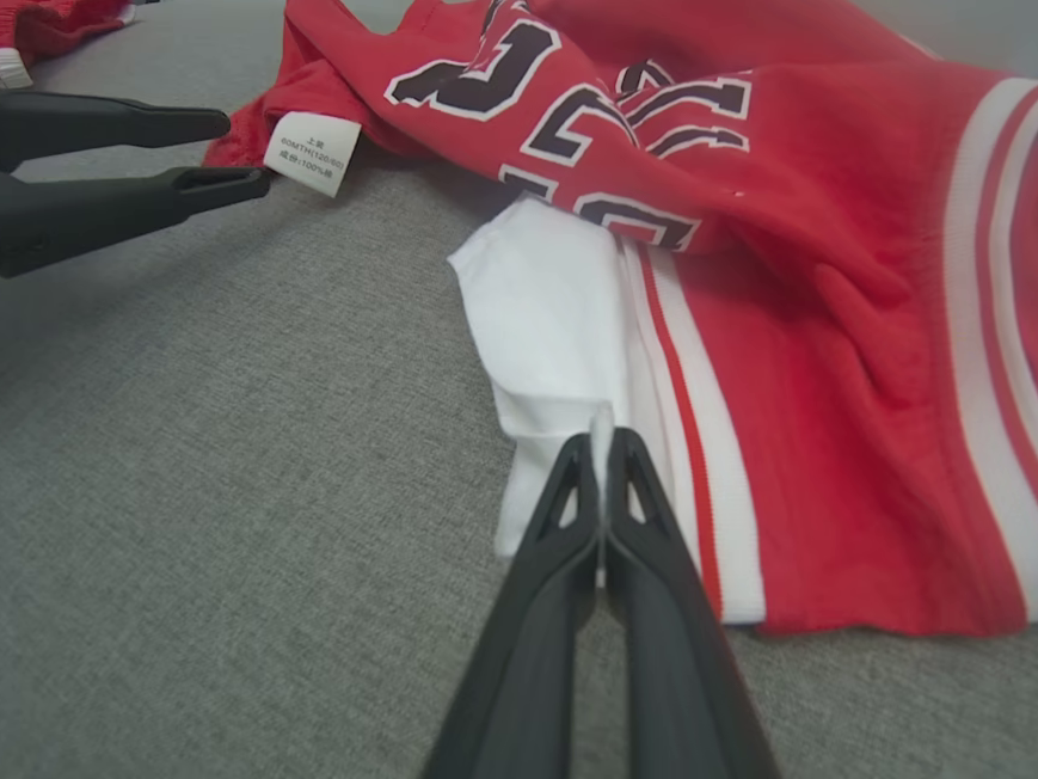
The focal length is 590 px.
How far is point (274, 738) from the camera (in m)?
0.112
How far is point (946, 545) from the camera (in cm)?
11.2
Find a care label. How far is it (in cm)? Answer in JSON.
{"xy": [314, 137], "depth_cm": 20.4}
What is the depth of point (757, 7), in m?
0.184
